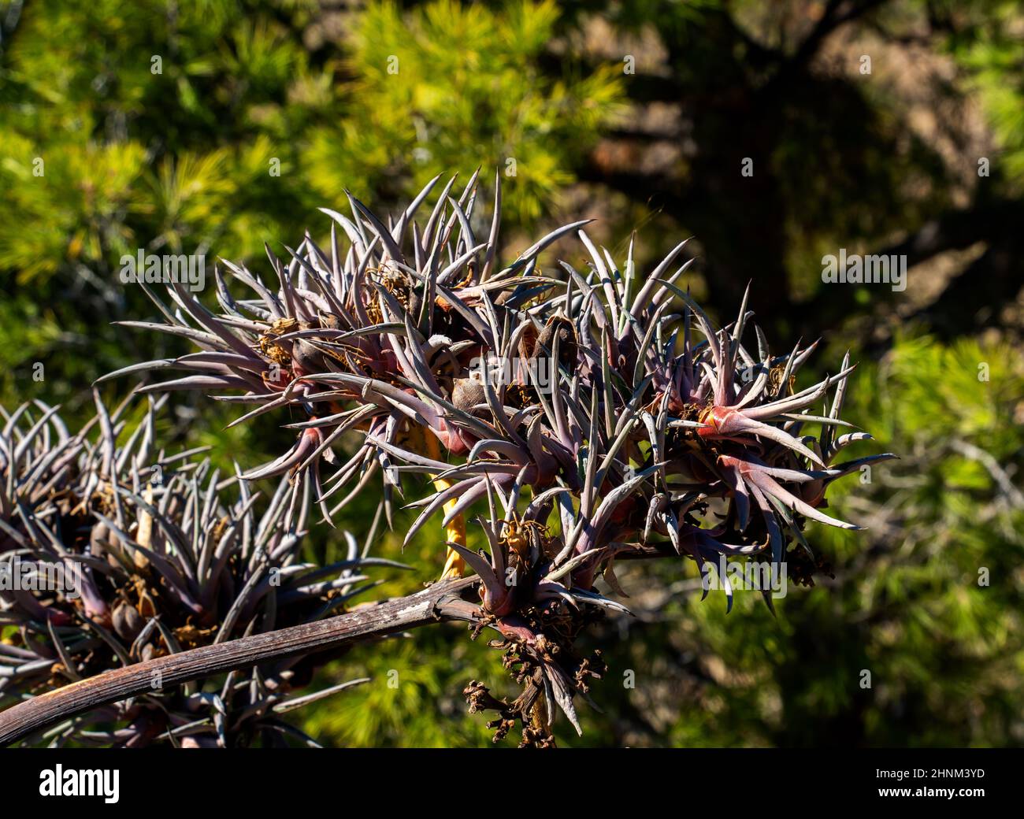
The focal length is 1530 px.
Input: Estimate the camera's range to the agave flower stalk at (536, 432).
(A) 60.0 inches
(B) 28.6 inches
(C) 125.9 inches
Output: (B)
